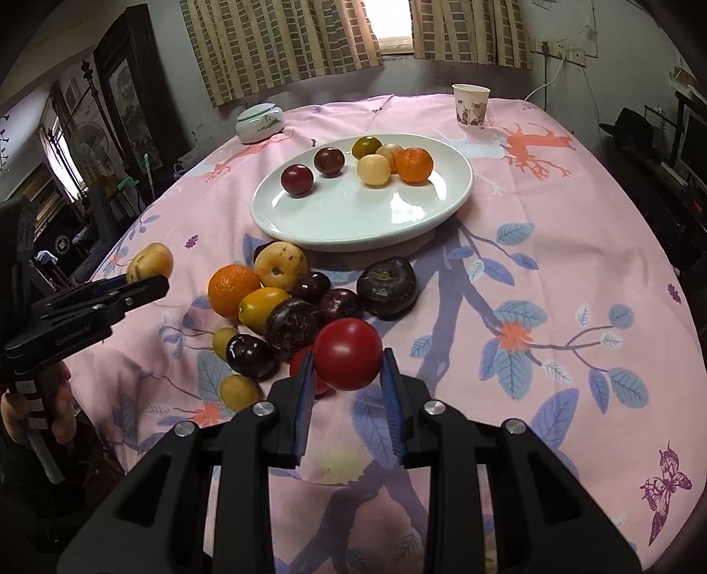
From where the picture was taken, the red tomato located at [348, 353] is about 10.6cm away.
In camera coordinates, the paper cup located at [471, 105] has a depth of 36.9cm.
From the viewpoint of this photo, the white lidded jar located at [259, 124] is 56.5cm away.
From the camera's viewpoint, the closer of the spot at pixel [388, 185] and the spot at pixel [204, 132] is the spot at pixel [388, 185].
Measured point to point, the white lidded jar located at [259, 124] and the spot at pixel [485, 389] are 70.7cm apart.
